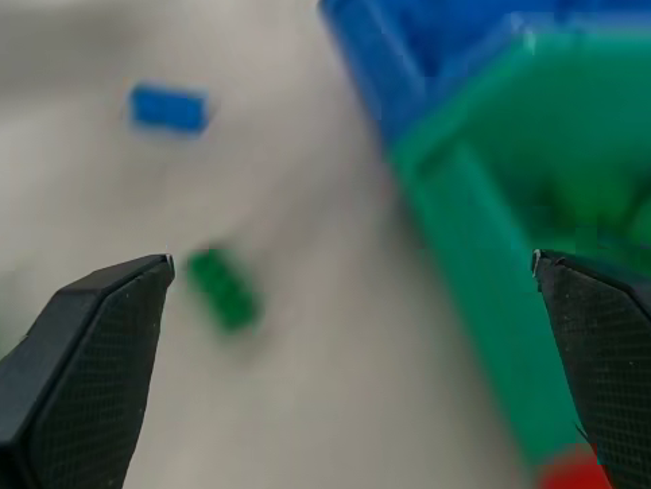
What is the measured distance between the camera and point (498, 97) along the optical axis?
173 millimetres

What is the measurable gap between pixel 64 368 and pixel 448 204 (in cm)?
14.4

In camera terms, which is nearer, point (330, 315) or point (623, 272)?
point (623, 272)

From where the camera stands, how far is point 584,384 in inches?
3.30

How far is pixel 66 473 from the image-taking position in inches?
2.43

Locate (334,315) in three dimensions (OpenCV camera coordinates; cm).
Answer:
(0.3, 2.6, 19.6)

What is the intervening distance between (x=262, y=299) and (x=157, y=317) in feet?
0.346

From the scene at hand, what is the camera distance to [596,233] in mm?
219

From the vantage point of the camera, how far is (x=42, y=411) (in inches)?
2.26

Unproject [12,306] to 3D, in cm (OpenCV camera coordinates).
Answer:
(-10.9, 2.2, 18.7)

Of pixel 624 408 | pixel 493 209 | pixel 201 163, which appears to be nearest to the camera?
pixel 624 408

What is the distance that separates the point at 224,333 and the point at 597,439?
0.132 m

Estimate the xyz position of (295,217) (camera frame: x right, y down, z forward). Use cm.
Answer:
(-1.2, -1.2, 22.6)

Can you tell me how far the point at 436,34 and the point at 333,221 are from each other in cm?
13.5

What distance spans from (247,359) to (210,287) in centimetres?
2.9

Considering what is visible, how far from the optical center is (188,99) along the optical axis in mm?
245

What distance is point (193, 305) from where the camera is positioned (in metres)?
0.195

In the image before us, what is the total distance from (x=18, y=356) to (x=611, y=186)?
233 millimetres

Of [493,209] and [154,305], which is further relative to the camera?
[493,209]

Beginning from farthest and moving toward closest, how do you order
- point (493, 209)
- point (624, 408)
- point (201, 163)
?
point (201, 163), point (493, 209), point (624, 408)

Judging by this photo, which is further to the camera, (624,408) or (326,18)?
(326,18)

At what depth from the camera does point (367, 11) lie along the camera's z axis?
0.248 meters

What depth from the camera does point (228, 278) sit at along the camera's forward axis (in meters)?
0.192
